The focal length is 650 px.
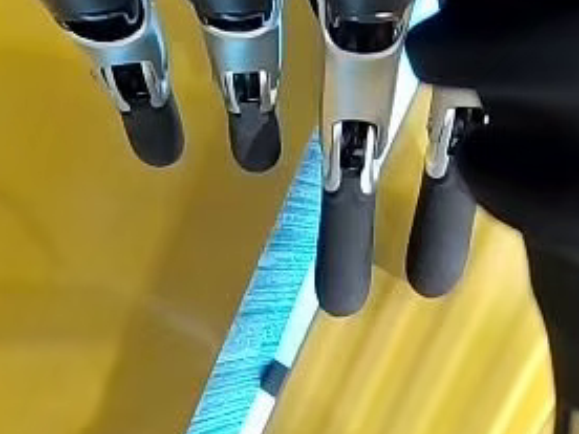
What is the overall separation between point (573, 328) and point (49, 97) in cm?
34.9

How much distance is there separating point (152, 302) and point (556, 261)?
0.454 meters

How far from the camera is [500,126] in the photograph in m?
0.062

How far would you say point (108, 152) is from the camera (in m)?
0.406

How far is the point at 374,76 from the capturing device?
0.130m

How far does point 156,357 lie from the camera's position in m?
0.514

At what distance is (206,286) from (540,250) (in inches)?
19.11

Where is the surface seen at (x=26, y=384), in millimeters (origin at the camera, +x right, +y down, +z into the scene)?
(-172, 110, 419)

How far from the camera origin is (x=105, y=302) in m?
0.450

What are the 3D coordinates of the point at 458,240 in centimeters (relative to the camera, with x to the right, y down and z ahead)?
(3.7, 0.5, 14.3)

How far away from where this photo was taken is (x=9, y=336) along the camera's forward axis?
39.5cm

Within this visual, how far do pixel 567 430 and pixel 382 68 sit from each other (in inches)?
3.17

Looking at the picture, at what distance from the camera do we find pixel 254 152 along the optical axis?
18.2 cm

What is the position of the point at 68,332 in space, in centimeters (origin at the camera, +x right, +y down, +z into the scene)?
(-14.8, 7.8, 43.3)

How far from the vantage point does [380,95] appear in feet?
0.436

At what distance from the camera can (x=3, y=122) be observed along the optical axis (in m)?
0.348
